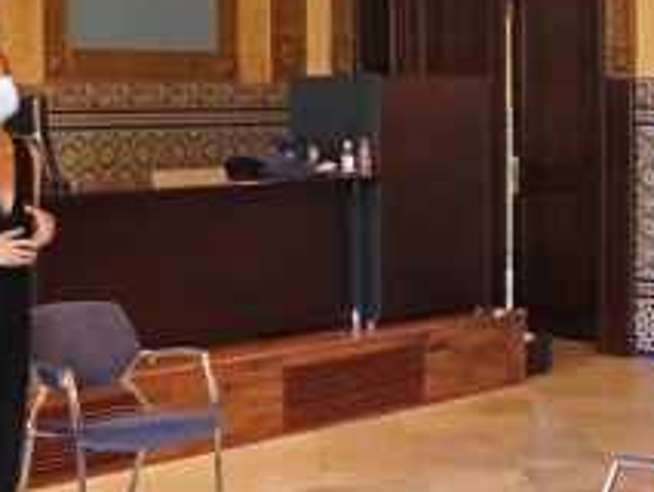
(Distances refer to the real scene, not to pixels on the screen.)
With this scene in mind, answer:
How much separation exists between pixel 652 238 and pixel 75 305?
426 cm

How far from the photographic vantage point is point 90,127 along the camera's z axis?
9.44 meters

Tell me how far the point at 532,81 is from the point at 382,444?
320cm

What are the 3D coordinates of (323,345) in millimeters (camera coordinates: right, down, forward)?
(-11, 411, 7603)

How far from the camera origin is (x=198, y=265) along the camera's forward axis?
7.41 m

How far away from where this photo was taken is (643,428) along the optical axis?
746cm

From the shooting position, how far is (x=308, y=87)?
8.17 metres

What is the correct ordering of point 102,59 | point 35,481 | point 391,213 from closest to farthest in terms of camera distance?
point 35,481 < point 391,213 < point 102,59

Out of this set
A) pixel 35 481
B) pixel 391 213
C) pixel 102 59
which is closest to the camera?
pixel 35 481

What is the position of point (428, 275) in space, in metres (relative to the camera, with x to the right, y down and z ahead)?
(0.46, 0.13, 8.29)

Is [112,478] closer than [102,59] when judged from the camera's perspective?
Yes

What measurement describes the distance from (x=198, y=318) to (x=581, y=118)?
3.00 meters

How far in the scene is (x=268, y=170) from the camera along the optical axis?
25.5 ft

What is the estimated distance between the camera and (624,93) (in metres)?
9.24

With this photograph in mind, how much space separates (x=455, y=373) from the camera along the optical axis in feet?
27.0

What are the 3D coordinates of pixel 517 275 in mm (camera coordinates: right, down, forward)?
(1037, 159, 10001)

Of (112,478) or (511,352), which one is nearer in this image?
(112,478)

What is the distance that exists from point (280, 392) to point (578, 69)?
10.1ft

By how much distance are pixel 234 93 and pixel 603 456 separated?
154 inches

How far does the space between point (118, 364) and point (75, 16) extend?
3.97m

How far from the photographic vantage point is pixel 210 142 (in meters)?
10.00

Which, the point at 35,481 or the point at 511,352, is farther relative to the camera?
the point at 511,352

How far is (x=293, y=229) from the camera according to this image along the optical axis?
7.78 meters
